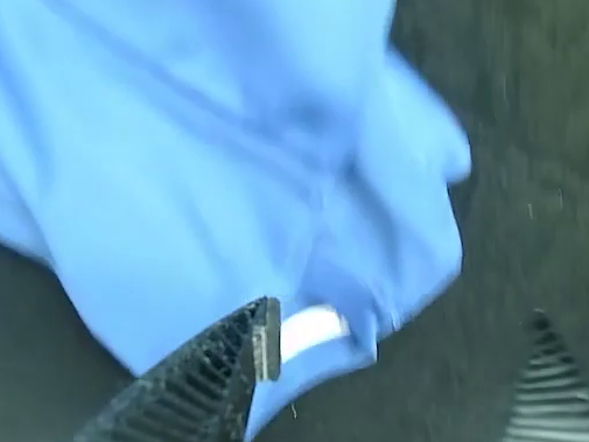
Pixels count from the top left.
Prompt: How far does the surface at (576, 253) lie from the point of view of this shot (inches)?
Response: 7.6in

Prompt: Depth of the surface at (506, 271) from the viewer (inches)?
Response: 7.7in

Prompt: i need the depth for the surface at (455, 161)
[inches]
Response: 7.0in

Prompt: Distance of the surface at (301, 318) from the lens (inches)?
Response: 7.7in

Prompt: whats closer to the camera the surface at (514, 328) or the surface at (426, 60)
Response: the surface at (426, 60)

Prompt: Tell me how far it is between the surface at (576, 253) and the surface at (506, 271). [inches]
Response: 1.0in

Prompt: Estimate the distance from the camera to the surface at (478, 227). [inches]
Response: 7.6in

